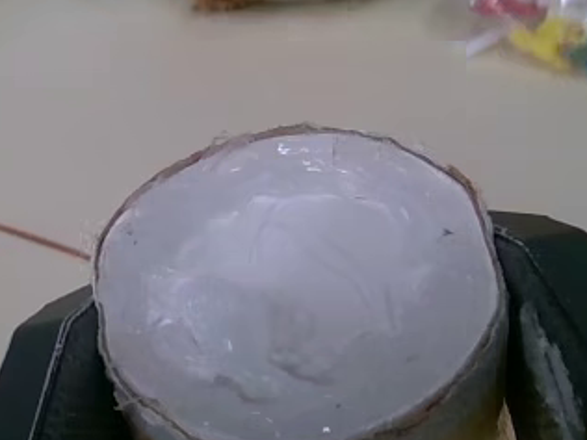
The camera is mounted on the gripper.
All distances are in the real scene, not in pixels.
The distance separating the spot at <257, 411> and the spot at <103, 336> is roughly 1.9cm.
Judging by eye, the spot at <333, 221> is 8.5cm from the camera.
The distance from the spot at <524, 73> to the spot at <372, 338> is 22.4cm.
